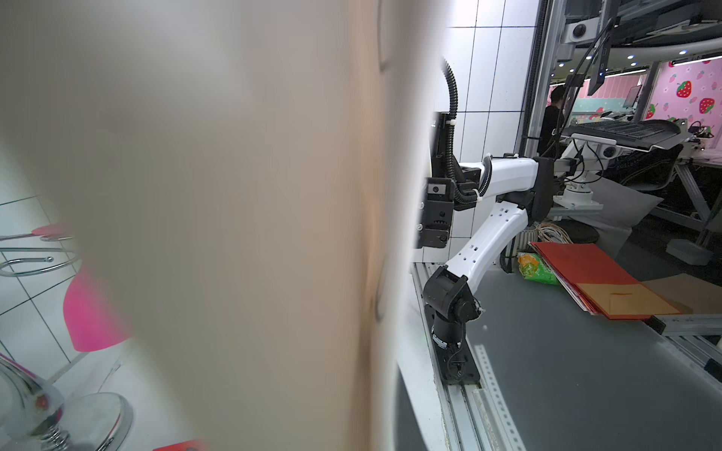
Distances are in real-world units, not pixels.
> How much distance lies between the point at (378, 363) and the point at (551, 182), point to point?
Roughly 22.3 in in a straight line.
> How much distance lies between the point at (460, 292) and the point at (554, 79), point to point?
Roughly 22.4 in in a straight line.
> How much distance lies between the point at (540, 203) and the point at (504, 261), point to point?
Roughly 12.0 in in a straight line.
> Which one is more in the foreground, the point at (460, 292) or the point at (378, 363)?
I'd say the point at (378, 363).
